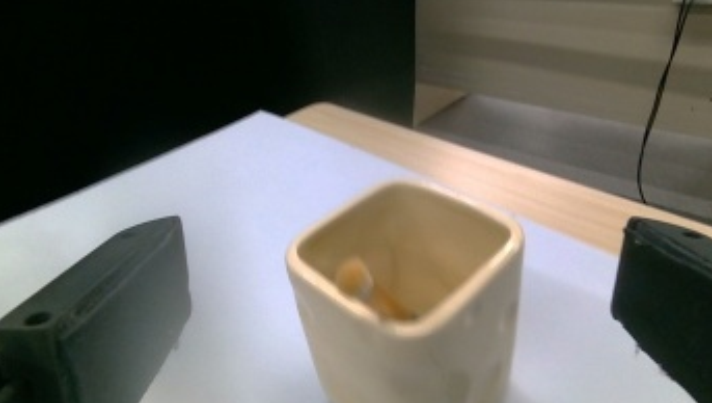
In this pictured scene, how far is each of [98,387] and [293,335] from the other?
24.3cm

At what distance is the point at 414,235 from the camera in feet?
0.791

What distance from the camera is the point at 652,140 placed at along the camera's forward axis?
159.0 cm

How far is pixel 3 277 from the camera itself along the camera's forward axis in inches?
15.33

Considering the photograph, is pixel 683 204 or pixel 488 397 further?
pixel 683 204

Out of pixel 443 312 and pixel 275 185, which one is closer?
pixel 443 312

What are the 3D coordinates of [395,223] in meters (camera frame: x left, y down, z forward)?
(-0.021, 0.012, 0.240)

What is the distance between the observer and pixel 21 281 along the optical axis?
38.1cm

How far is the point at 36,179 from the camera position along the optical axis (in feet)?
3.002

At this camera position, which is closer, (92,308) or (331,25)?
(92,308)

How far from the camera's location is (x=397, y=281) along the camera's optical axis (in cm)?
26.2

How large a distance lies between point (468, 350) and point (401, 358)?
0.030 meters

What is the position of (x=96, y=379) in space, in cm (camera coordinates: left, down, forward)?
(3.6, 2.5, 6.3)

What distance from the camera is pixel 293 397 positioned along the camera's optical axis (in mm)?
260

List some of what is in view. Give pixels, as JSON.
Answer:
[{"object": "cup", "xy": [409, 318]}]

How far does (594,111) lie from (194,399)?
1387 mm

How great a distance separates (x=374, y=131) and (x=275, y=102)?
2.271 ft

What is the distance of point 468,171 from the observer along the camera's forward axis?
0.470 metres
